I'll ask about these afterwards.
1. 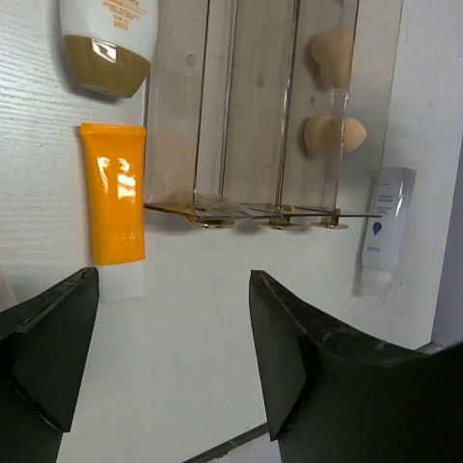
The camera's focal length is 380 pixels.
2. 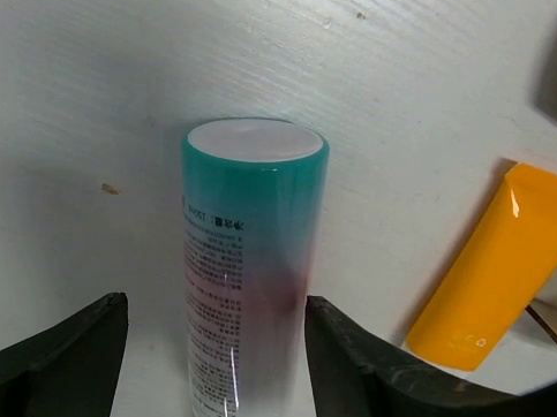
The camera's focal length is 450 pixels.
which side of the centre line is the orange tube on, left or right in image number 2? Right
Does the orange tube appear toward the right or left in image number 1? Left
